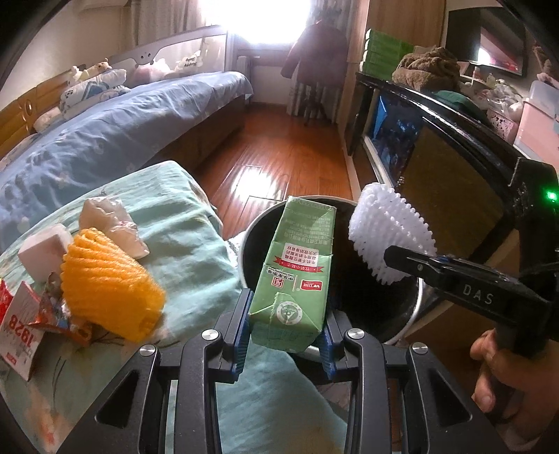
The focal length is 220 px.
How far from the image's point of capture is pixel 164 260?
0.170 metres

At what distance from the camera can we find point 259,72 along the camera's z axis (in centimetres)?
186.2

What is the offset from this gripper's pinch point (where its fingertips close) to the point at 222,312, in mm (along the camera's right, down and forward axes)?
(-44, 18, 15)

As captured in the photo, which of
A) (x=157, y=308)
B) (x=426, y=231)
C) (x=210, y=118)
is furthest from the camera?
(x=210, y=118)

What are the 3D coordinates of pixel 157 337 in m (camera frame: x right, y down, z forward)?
(-0.090, 0.070, 0.123)

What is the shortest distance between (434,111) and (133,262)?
1.854ft

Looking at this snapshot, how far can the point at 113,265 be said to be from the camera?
0.102 m

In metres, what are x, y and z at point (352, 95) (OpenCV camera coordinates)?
(0.524, -1.092, 1.308)

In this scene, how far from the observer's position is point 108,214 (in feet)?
0.453

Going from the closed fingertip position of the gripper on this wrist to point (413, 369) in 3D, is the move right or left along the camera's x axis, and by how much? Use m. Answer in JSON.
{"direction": "right", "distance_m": 0.045}

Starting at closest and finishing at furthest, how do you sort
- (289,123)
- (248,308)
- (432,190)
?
(248,308) < (432,190) < (289,123)

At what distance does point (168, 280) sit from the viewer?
0.519 feet

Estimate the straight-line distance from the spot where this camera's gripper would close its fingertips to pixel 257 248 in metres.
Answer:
0.114

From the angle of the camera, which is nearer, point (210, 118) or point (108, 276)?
point (108, 276)

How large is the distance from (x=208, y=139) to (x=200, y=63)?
91.3 centimetres

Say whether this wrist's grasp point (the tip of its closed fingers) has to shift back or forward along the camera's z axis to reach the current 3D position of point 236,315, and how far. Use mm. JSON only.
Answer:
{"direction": "back", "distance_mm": 42}

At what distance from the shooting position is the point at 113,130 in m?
0.416

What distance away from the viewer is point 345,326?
3.31 inches

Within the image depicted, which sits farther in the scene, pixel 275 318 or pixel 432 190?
pixel 432 190

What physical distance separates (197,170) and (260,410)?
49.05 inches

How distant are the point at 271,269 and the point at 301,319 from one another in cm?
2.9

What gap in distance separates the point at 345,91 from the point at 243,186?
135.9 centimetres

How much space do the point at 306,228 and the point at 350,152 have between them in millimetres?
1194

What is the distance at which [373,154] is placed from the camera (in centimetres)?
82.6

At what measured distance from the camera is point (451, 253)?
290 mm

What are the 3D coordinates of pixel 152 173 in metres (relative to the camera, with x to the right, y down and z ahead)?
(-0.188, -0.094, 0.258)

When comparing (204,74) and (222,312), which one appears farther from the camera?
(204,74)
